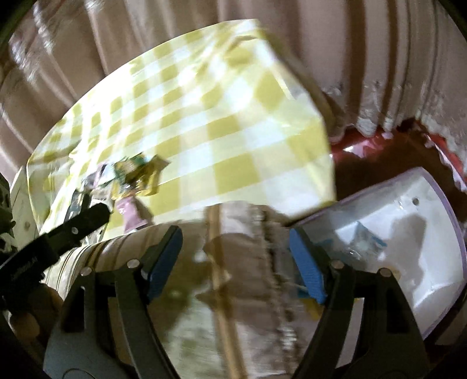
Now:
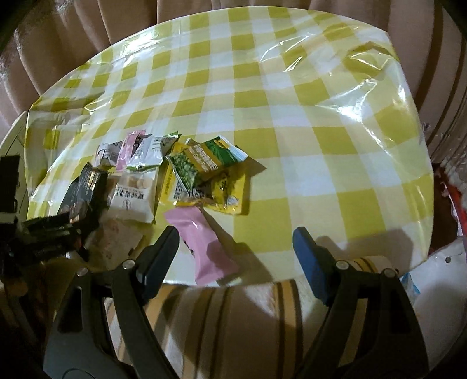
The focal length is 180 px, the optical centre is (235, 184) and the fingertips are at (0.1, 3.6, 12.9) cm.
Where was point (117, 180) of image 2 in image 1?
[93, 194]
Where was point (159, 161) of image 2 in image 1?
[113, 176]
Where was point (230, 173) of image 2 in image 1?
[147, 171]
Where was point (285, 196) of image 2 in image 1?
[178, 176]
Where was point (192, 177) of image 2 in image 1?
[123, 178]
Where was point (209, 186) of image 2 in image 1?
[135, 181]
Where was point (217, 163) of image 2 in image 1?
[135, 166]
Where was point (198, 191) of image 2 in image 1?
[130, 186]
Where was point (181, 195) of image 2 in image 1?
[123, 191]
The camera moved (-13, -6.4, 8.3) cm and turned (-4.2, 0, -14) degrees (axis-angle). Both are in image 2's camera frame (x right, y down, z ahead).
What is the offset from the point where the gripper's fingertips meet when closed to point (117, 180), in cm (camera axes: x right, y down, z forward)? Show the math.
Same point in image 1: (93, 194)
Lens distortion: too large to triangulate
Depth ≈ 20.2 cm
Right of the camera ≈ -15.7 cm
Down from the camera ≈ -0.5 cm
Offset = (right, down, depth) - fingertips = (-15.7, -0.5, 20.2) - (0.1, 3.6, 12.9) = (-15.8, -4.1, 7.3) cm
Is that point where the fingertips would close? no
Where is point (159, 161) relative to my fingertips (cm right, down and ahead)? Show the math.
Same point in image 1: (113, 176)
Lens distortion: too large to triangulate
Depth ≈ 20.4 cm
Right of the camera ≈ -9.2 cm
Down from the camera ≈ -2.7 cm
Offset = (right, down, depth) - fingertips = (-9.2, -2.7, 20.4) - (0.1, 3.6, 12.9) = (-9.3, -6.3, 7.5) cm
Is that point where the fingertips would close? no
